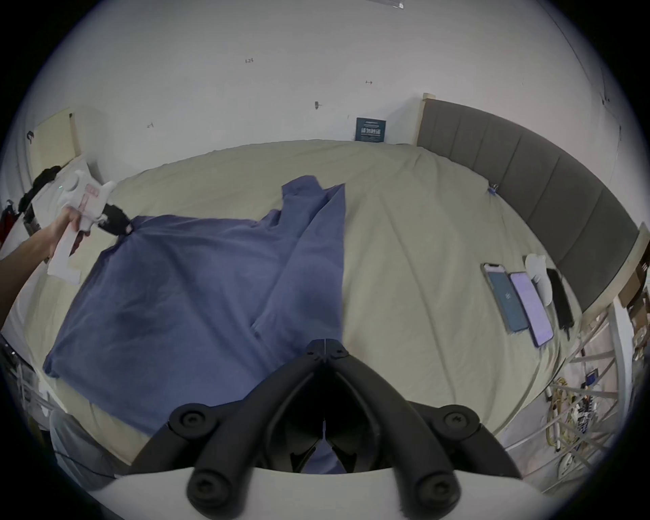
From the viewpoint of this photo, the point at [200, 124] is 73.1 cm away.
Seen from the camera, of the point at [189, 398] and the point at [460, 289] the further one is the point at [460, 289].
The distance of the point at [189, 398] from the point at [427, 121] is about 128.5 cm.
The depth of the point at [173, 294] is 21.1 cm.
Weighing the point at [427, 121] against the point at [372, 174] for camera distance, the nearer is the point at [372, 174].
